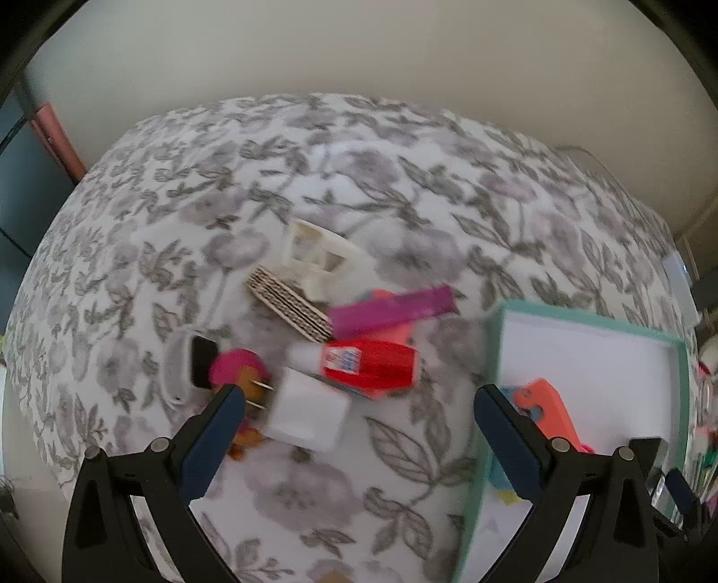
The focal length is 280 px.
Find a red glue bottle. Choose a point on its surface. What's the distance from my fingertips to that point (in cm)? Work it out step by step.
Where the fingertips would meet: at (357, 380), depth ≈ 13.1 cm
Red glue bottle: at (372, 363), depth ≈ 14.5 cm
Ahead = object depth - fingertip depth = 14.5 - 13.1 = 1.4 cm
Right of the fingertips ≈ 0.8 cm
Down from the fingertips ≈ -0.5 cm
Total distance = √(ahead² + right² + down²) = √(1.4² + 0.8² + (-0.5)²) = 1.7 cm
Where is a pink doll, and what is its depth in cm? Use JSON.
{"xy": [237, 372], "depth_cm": 15.0}
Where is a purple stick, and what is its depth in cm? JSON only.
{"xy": [390, 309], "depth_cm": 17.0}
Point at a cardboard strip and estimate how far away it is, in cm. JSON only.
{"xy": [289, 305], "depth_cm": 18.7}
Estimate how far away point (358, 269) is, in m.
0.214
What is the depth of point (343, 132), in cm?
29.4
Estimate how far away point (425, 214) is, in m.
0.235
